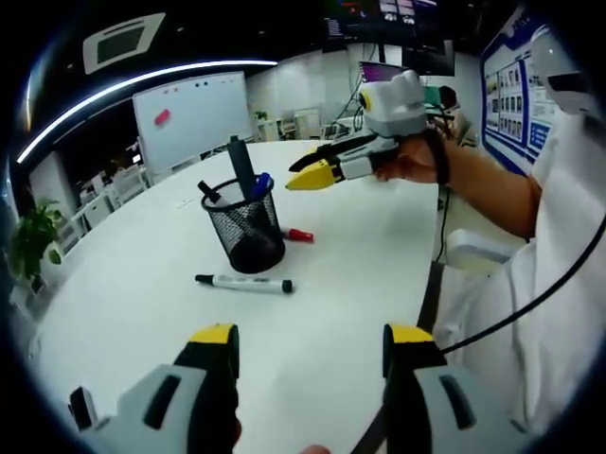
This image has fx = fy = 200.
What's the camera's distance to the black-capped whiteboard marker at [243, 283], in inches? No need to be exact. Somewhere near 8 in.
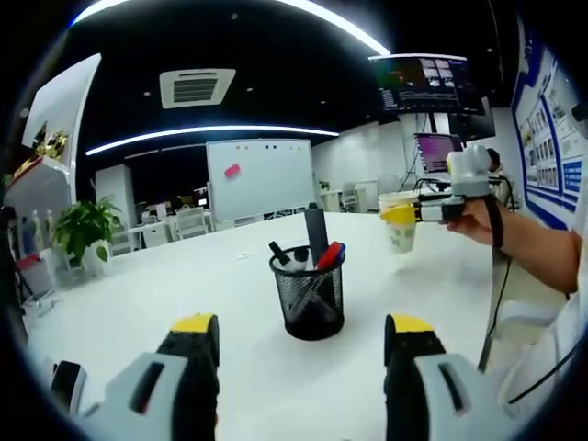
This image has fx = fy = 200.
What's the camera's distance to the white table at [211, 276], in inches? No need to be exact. Somewhere near 18 in.
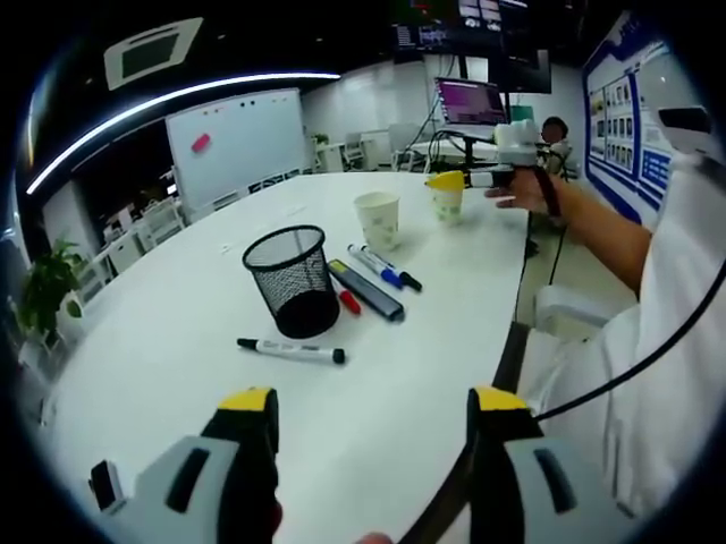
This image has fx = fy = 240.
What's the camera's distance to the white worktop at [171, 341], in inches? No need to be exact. Somewhere near 10 in.
